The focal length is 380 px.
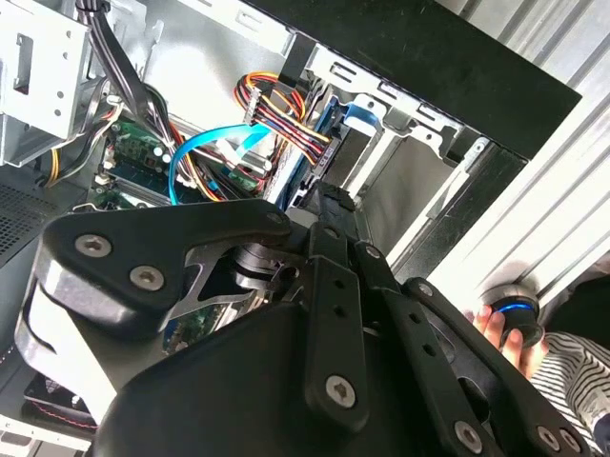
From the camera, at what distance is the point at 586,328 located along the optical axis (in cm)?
70.5

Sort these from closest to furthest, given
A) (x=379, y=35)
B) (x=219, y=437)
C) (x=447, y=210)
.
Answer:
1. (x=219, y=437)
2. (x=379, y=35)
3. (x=447, y=210)

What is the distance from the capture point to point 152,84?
1.119ft

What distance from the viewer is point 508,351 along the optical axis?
422 millimetres

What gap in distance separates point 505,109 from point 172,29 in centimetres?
27.2

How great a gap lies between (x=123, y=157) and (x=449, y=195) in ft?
0.98

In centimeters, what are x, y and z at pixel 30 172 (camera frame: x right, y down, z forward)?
(-27.0, -5.4, 37.1)

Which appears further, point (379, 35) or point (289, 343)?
point (379, 35)

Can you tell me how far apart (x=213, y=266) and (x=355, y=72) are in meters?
0.12

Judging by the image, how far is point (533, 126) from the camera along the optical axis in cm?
17.8

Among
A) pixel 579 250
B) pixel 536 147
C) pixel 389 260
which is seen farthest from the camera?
pixel 579 250

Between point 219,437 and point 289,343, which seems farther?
point 289,343

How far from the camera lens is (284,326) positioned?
0.265 ft

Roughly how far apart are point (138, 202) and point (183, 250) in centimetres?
33.4

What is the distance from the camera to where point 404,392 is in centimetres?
7.8

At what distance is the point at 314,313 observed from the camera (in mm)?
79

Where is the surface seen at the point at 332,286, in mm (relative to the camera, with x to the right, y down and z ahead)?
(7, 14, 90)

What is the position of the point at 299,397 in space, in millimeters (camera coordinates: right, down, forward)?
(-1, 29, 63)

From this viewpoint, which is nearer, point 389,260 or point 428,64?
point 428,64

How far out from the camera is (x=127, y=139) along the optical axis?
35.1 cm

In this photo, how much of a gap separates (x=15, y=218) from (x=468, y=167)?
0.36 metres

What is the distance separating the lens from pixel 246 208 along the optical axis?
0.11 meters
